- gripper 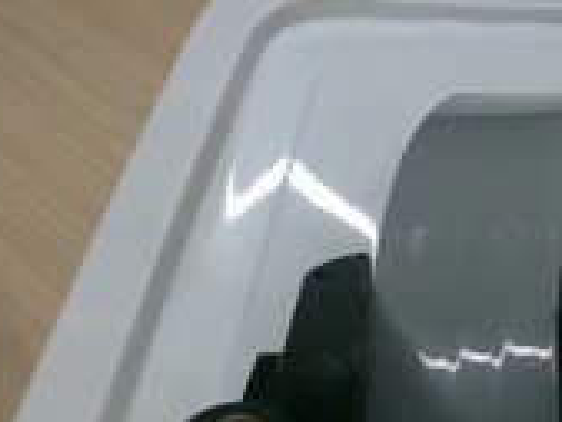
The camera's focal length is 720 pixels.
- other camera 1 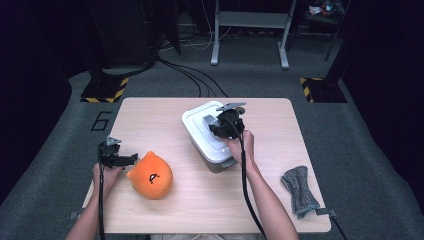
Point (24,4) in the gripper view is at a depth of 45 cm.
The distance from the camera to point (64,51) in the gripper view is 42 cm.
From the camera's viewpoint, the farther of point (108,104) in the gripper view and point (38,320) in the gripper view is point (108,104) in the gripper view.
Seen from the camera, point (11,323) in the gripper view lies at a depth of 31 cm.
